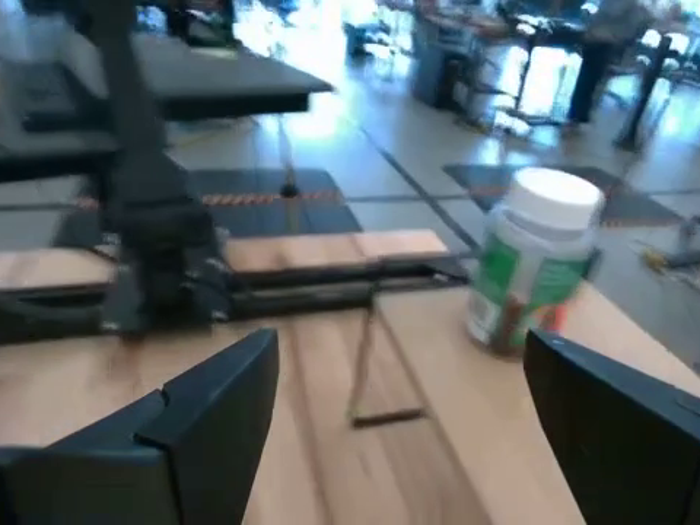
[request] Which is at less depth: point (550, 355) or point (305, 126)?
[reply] point (550, 355)
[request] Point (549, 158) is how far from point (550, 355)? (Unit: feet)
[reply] 13.6 ft
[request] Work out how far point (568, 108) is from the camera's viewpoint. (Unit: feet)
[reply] 14.5 ft
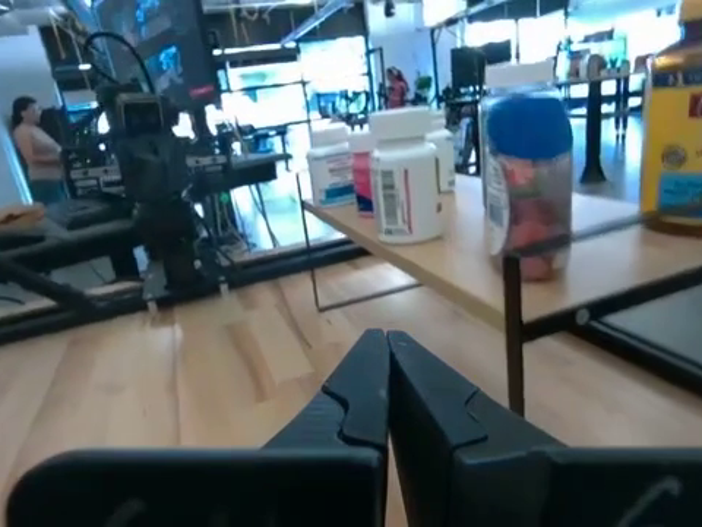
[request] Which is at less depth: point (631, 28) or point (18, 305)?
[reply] point (18, 305)
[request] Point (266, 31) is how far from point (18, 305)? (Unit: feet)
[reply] 8.5 ft
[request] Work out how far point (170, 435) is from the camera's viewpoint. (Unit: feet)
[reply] 1.3 ft
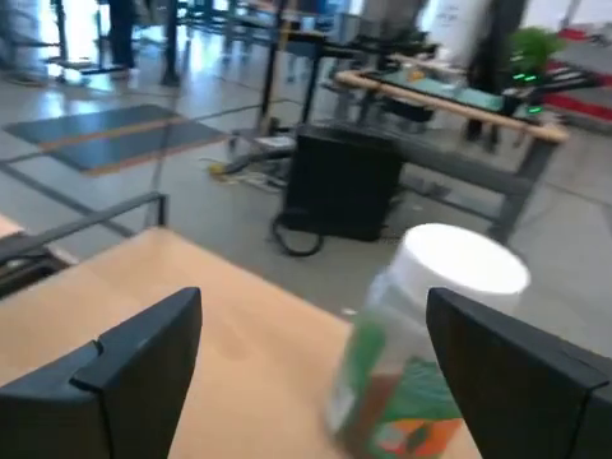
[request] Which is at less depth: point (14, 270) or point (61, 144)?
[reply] point (14, 270)
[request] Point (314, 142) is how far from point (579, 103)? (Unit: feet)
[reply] 15.8 ft
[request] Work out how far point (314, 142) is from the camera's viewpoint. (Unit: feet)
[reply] 6.8 ft
